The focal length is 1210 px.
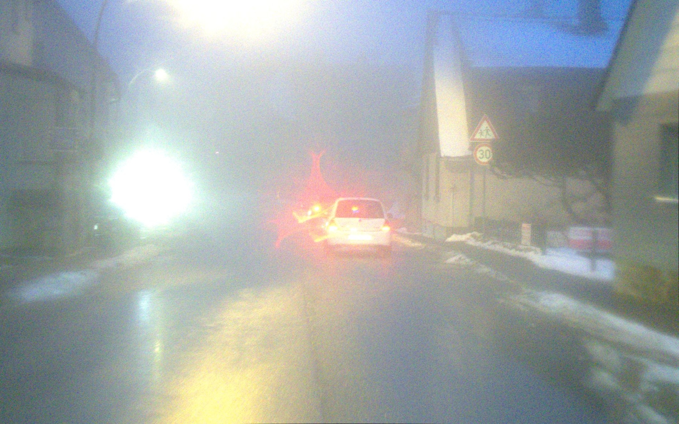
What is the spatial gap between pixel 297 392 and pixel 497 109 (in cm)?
2441

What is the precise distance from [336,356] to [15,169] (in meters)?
16.5

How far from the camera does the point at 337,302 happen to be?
1641 centimetres

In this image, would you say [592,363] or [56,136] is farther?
[56,136]

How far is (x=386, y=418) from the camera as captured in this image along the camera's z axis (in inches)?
318

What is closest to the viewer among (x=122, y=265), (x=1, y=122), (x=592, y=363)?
(x=592, y=363)

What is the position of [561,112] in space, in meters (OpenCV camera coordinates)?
(5.48, -2.33, 29.70)

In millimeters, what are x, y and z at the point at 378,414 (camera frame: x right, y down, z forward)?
(287, 1419, 8369)

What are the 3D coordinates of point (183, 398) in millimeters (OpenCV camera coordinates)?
(-1101, 1353, 8650)

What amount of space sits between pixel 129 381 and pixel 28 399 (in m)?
1.02

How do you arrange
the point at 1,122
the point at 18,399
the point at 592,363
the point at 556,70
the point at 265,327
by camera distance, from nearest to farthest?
the point at 18,399
the point at 592,363
the point at 265,327
the point at 1,122
the point at 556,70

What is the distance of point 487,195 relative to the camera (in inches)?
1293

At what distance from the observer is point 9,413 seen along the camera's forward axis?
811 centimetres

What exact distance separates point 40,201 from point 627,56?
14.9 m

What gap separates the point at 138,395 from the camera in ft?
28.9

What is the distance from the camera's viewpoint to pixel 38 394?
347 inches

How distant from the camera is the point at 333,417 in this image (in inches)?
320

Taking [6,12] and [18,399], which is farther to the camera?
[6,12]

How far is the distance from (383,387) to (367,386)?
5.5 inches

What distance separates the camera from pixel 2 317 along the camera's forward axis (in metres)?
14.4

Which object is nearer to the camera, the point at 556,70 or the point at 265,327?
the point at 265,327

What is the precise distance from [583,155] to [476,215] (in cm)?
764

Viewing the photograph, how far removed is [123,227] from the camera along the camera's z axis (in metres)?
31.6
